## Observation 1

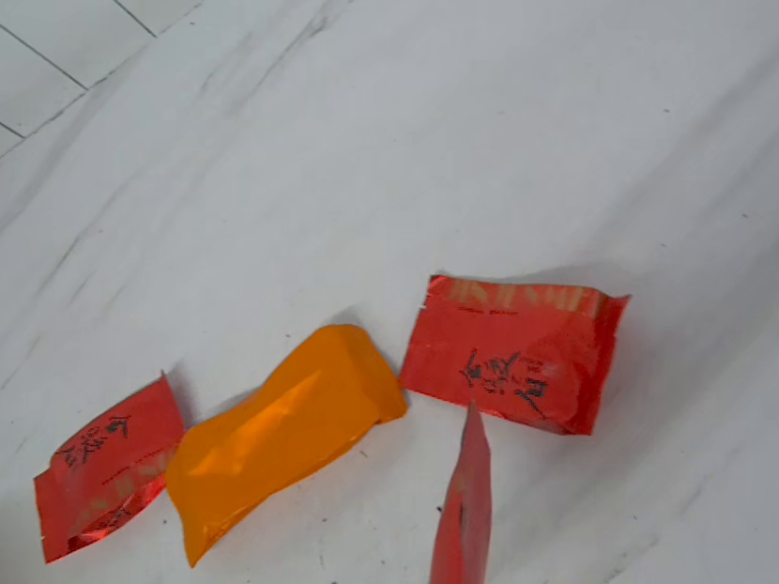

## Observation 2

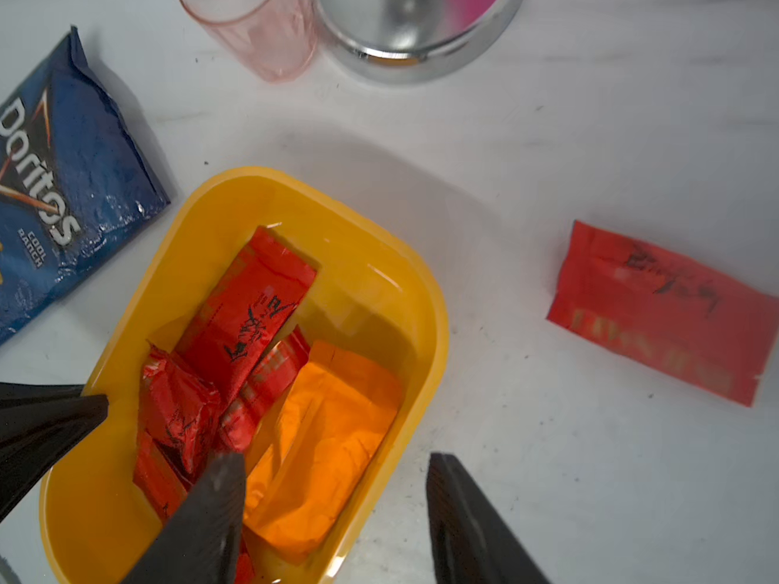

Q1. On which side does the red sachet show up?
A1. right

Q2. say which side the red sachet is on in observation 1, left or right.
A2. right

